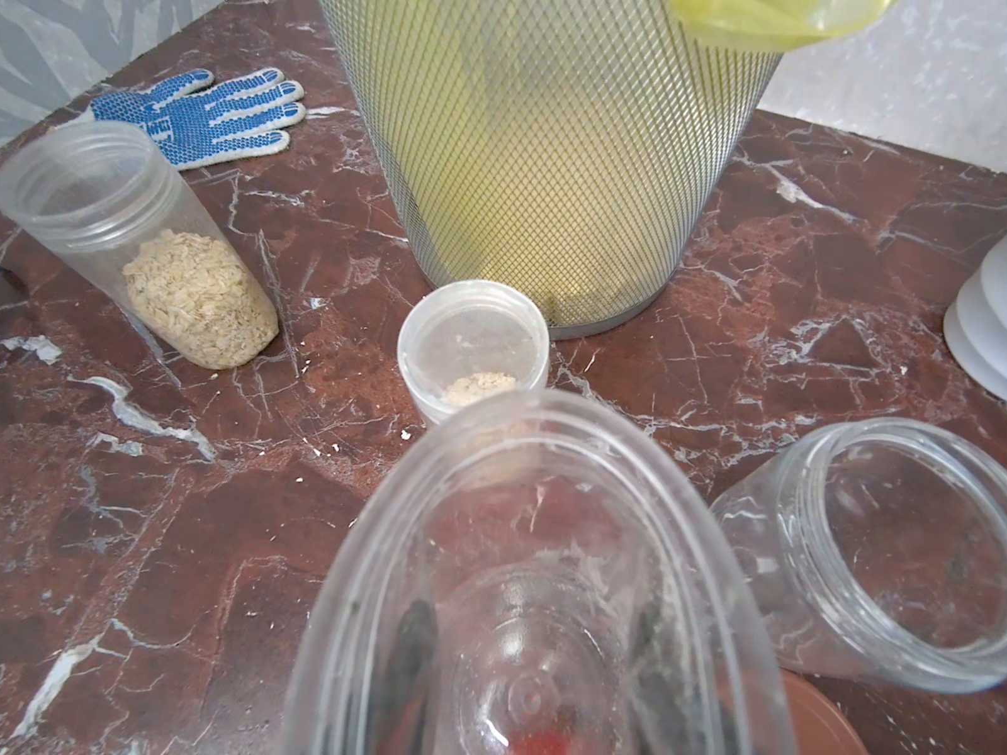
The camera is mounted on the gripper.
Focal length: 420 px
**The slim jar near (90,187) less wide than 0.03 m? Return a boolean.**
false

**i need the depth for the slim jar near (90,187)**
0.208 m

